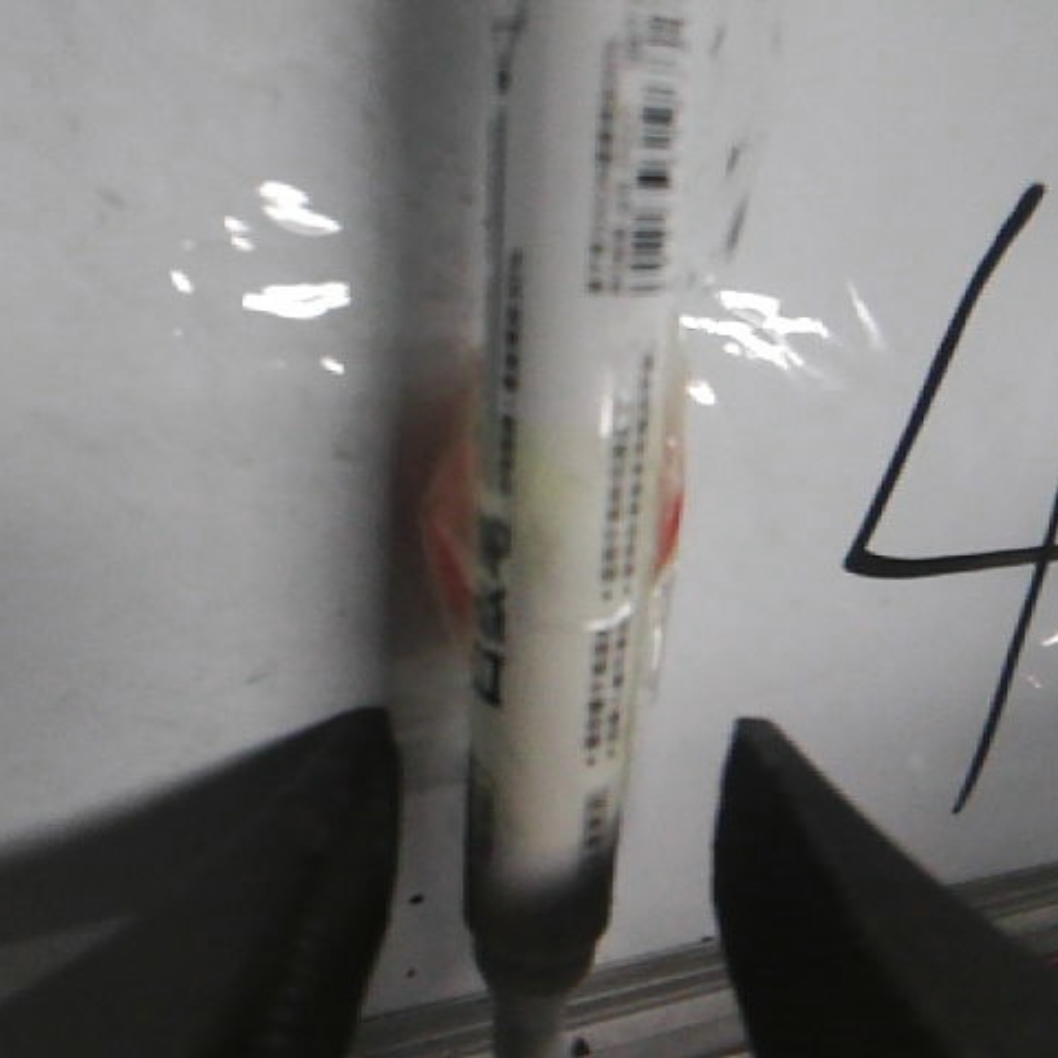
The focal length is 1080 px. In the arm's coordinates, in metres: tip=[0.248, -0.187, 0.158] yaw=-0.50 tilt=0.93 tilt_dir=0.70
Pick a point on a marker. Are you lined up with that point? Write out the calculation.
Marker: at (583, 384)
Where the gripper would land if lowered straight down: (557, 794)
Offset right in the image ~ -0.020 m (measured in the arm's xy plane; from this camera angle, the point appears right of the landing spot)
Offset up in the image ~ 0.023 m
Image right, in the arm's axes = (cos(yaw), sin(yaw)) = (cos(-0.50), sin(-0.50)) = (0.878, -0.479)
Image up, in the arm's axes = (-sin(yaw), cos(yaw)) = (0.479, 0.878)
Move = offset right * image right + offset up * image up = -0.020 * (0.878, -0.479) + 0.023 * (0.479, 0.878) = (-0.007, 0.030) m
New position = tip + move = (0.248, -0.187) + (-0.007, 0.030) = (0.241, -0.157) m
Distance to move = sqrt((-0.007)**2 + 0.030**2) = 0.031 m
Lined up (within 0.02 m)? 0.031 >= 0.02, so no
